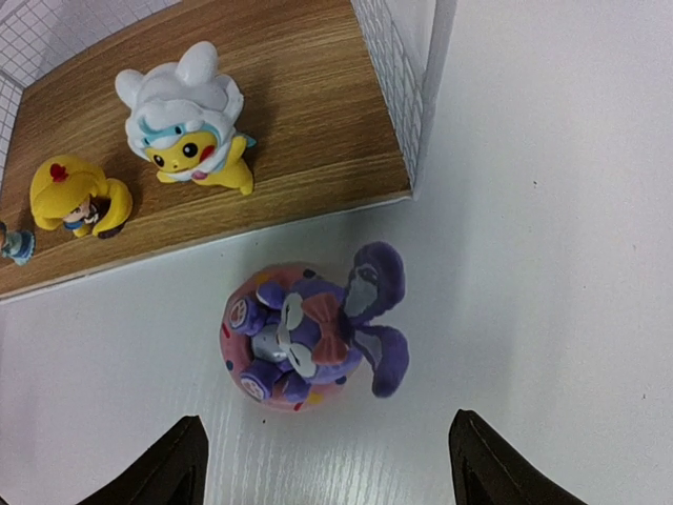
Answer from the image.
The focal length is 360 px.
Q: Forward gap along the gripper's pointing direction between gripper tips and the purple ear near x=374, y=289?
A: 1.4 centimeters
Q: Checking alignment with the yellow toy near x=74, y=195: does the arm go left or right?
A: Left
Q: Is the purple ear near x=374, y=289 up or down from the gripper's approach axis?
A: Up
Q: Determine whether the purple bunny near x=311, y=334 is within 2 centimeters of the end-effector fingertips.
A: No
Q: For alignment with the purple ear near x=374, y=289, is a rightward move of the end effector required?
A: Yes
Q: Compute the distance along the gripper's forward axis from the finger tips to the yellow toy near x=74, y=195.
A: 6.7 centimeters
